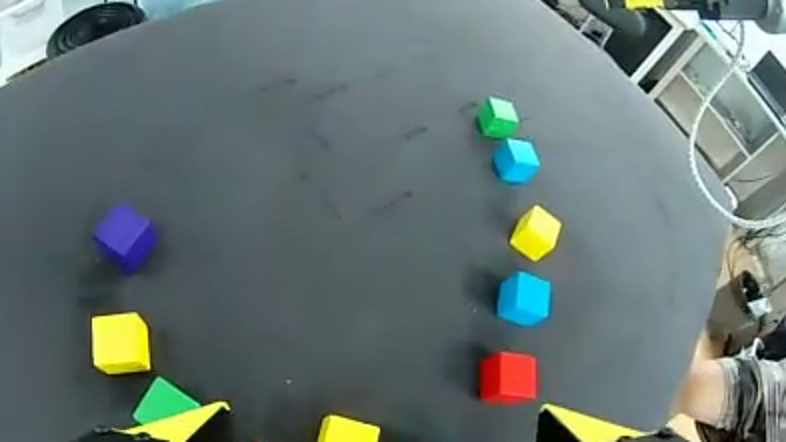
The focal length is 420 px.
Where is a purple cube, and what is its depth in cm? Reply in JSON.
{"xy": [127, 237], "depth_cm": 23.6}
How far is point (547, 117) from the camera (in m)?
0.483
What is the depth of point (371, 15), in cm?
48.0
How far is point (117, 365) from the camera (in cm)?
20.4
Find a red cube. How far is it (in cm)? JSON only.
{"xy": [509, 373], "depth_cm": 27.0}
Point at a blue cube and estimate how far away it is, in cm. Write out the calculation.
Position in the image: (527, 293)
Edges: (525, 273), (525, 325)
Apparent size = 325 − 273 = 52 px
Actual size ≈ 4.0 cm
Distance = focal length × actual size / apparent size = 420 × 4.0 / 52 = 32.3 cm
